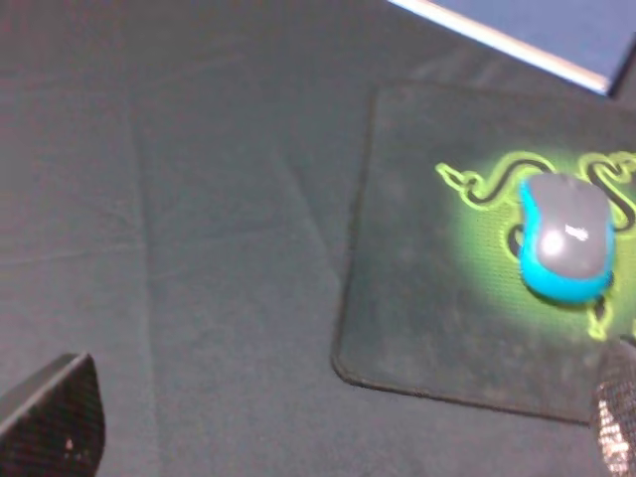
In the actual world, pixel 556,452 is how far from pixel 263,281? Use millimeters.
about 197 mm
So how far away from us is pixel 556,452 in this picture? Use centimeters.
about 33.8 cm
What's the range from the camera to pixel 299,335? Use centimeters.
about 37.0 cm
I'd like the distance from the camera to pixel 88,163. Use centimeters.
about 43.5 cm
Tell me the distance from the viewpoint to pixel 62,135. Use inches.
about 17.6 in
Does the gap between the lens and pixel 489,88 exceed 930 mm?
no
